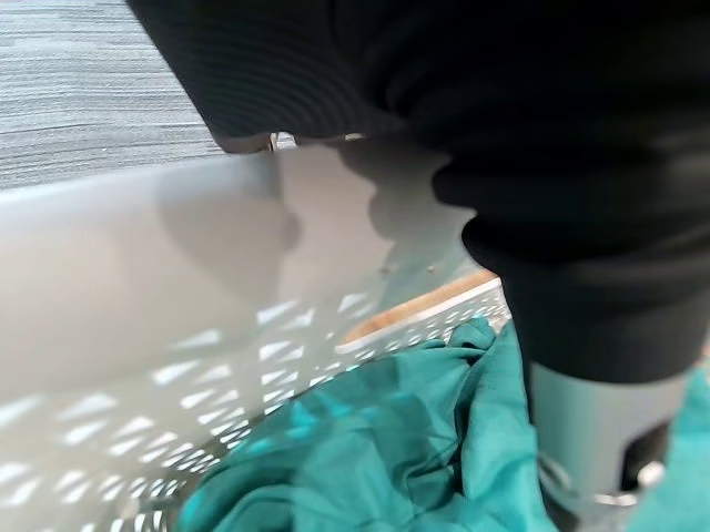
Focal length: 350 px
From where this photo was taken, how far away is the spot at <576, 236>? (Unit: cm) 5.3
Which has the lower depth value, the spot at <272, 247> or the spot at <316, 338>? spot at <272, 247>
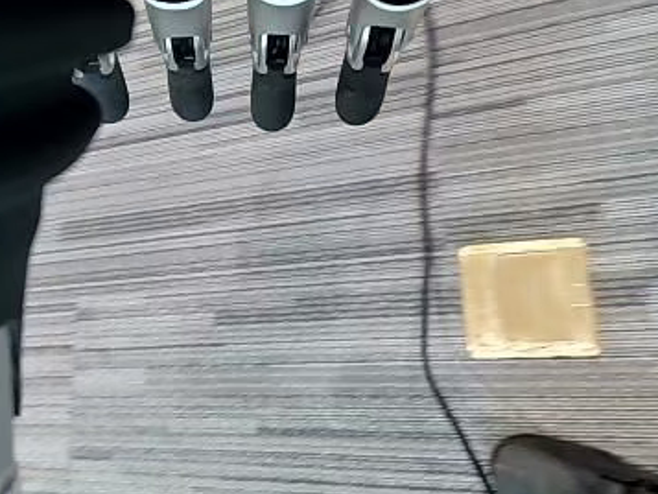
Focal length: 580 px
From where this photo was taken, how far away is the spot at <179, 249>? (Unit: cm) 66.9
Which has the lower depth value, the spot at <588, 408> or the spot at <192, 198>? spot at <588, 408>
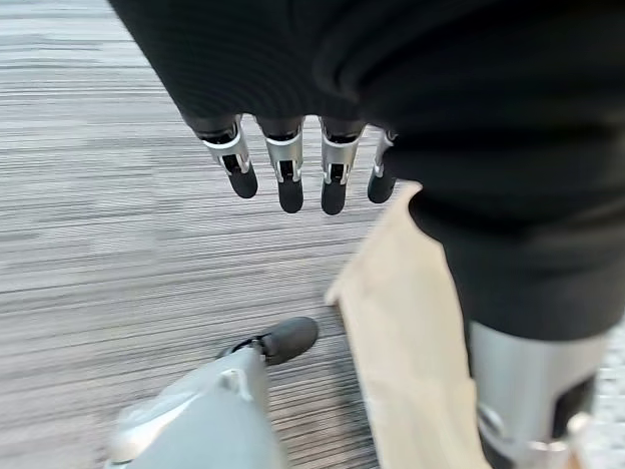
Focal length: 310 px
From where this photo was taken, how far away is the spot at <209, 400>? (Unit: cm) 21.9
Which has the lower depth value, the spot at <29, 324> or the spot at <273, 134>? spot at <273, 134>
